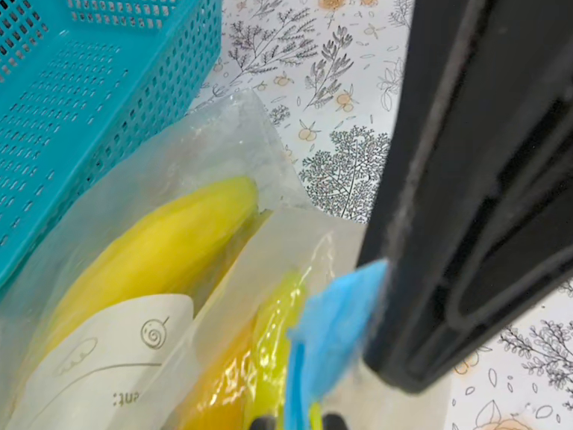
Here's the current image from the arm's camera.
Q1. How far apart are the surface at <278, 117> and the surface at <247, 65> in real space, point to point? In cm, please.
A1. 7.6 cm

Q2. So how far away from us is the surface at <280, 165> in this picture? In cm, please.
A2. 38.4 cm

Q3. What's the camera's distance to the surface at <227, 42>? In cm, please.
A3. 48.8 cm

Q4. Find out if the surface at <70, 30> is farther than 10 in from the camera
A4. Yes

